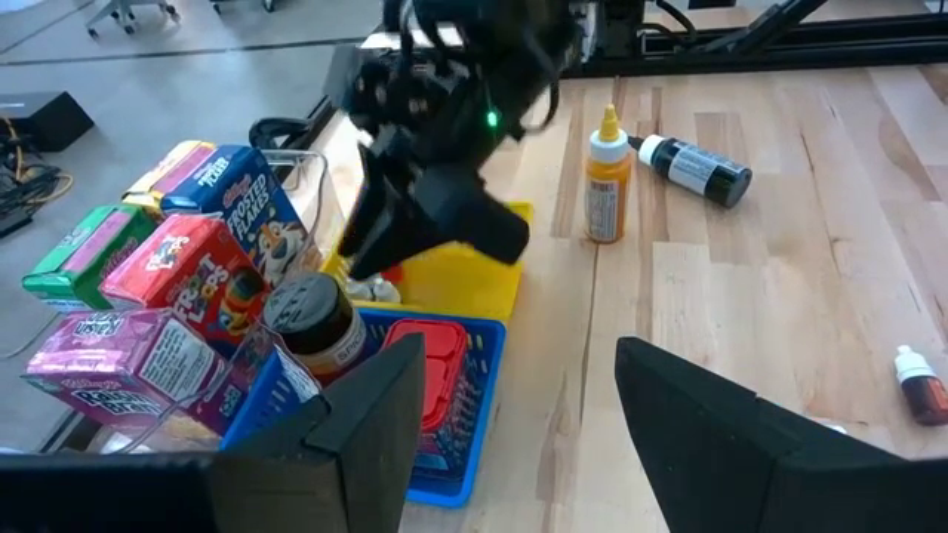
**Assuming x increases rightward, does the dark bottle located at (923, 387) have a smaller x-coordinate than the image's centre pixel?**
no

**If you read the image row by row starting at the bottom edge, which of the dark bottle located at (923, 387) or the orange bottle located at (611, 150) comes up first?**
the dark bottle

